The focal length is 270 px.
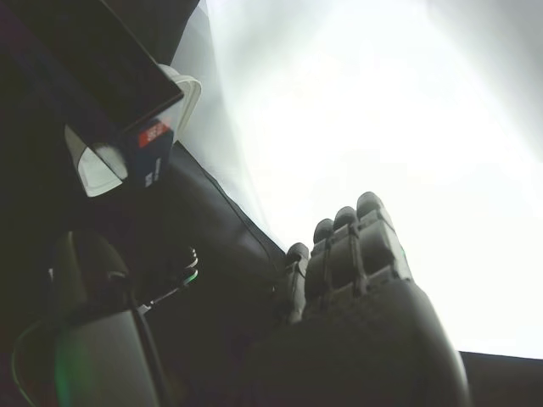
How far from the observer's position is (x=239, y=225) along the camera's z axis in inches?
23.34
